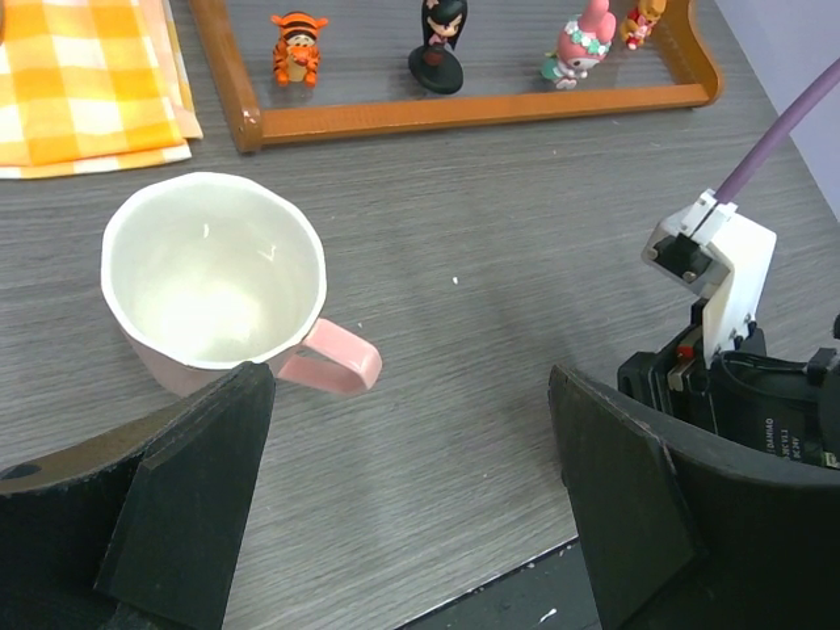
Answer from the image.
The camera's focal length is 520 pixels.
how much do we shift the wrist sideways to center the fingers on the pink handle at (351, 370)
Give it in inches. left by 1
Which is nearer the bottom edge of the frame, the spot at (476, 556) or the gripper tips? the spot at (476, 556)
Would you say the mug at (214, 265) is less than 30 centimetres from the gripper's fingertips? yes
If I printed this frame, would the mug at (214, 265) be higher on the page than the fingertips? yes
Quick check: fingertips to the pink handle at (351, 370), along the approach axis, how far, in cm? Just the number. 4
